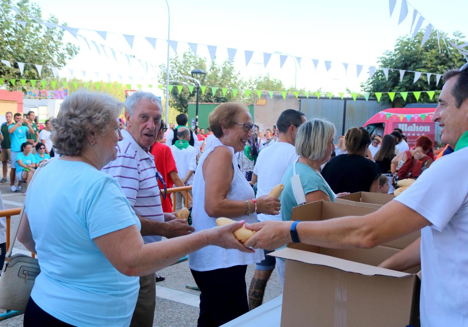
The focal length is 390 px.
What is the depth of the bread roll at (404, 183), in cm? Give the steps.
Endpoints: (396, 182), (415, 180)
True size ≈ 16.6 cm
Size in pixels = √((415 - 396)² + (182 - 180)²) = 19 px
Distance = focal length × true size / size in pixels = 390 × 16.6 / 19 = 340.7 cm
